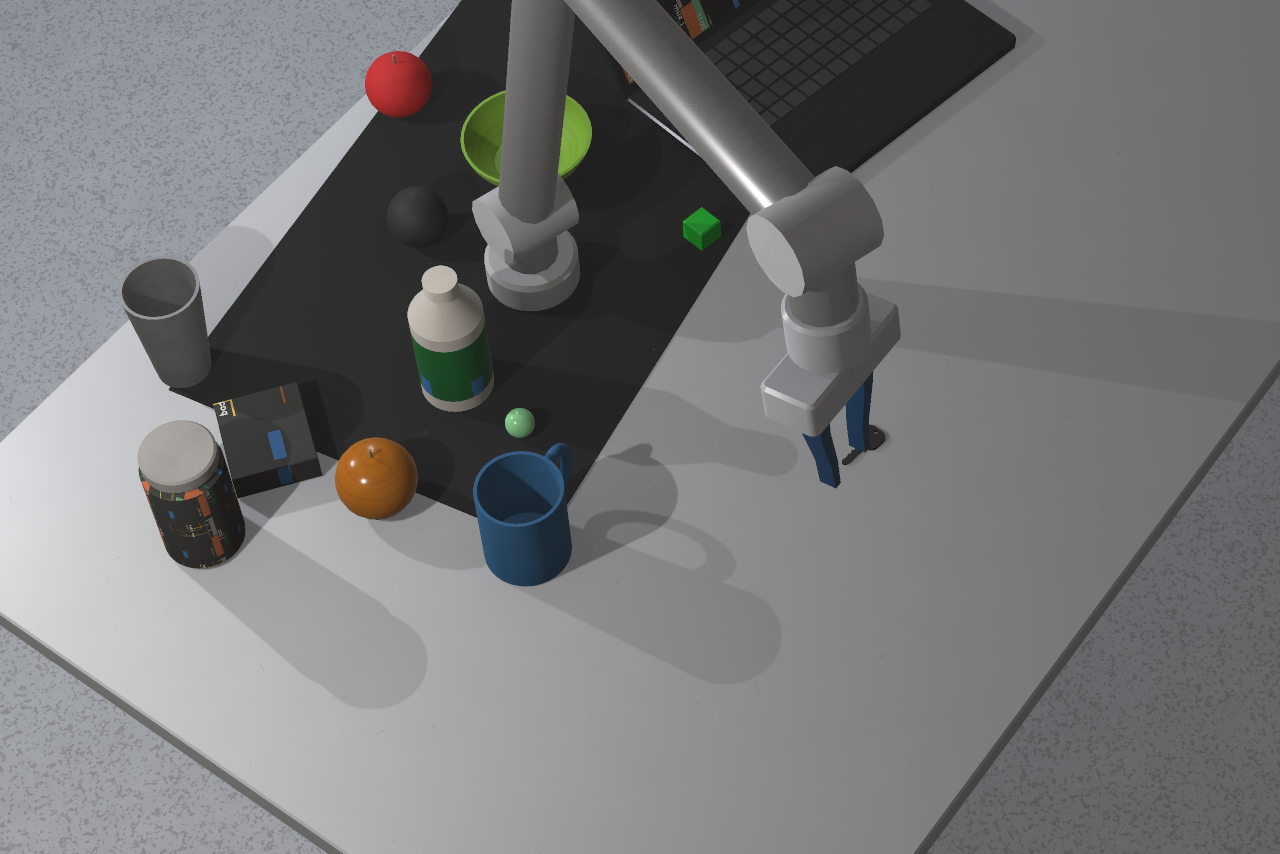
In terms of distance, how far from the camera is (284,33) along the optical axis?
11.201 feet

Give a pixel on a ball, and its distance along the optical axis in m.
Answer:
(519, 422), 2.231 m

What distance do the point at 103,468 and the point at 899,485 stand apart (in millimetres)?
690

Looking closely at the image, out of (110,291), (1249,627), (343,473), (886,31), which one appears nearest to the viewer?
(343,473)

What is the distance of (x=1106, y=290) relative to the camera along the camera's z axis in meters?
2.314

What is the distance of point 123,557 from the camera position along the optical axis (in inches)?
86.62

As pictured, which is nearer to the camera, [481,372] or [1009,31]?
[481,372]

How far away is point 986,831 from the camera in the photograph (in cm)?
269.5

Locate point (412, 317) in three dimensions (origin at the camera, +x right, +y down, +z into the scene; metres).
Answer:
(-0.193, -0.093, 2.198)

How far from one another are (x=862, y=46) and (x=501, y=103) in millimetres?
351

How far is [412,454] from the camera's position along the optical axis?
7.369 ft

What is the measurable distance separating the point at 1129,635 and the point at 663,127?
818mm

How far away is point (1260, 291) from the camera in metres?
2.305

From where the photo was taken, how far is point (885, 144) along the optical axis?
2.419m

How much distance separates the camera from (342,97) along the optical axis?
10.966 feet

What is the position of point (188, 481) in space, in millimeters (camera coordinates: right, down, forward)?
(-364, 44, 2087)

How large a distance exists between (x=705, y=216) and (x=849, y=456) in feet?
0.922

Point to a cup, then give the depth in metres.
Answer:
(168, 318), 2.204 metres

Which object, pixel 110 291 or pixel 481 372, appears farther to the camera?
pixel 110 291
